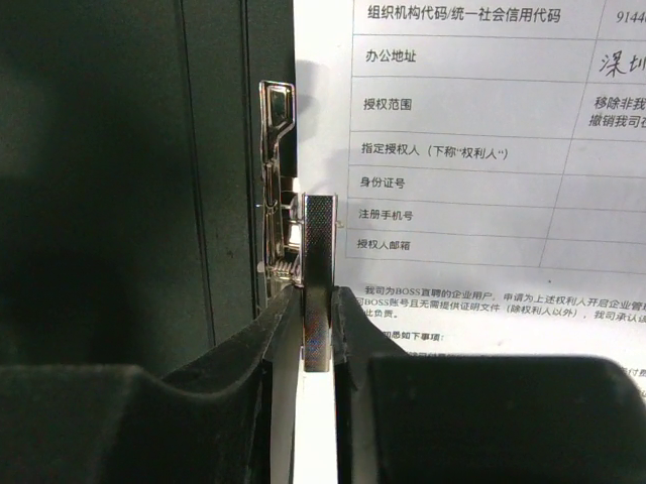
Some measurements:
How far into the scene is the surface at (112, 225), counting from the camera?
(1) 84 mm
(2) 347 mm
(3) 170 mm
(3) 170 mm

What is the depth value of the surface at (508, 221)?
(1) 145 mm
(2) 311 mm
(1) 145 mm

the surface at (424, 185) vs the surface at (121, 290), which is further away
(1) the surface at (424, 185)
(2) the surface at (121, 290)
(2) the surface at (121, 290)

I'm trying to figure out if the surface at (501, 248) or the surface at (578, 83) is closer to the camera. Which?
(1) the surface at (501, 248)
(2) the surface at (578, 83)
(2) the surface at (578, 83)

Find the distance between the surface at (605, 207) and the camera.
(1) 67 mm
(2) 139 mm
(2) 139 mm

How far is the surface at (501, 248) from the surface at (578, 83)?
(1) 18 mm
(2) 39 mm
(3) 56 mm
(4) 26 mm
(3) 56 mm

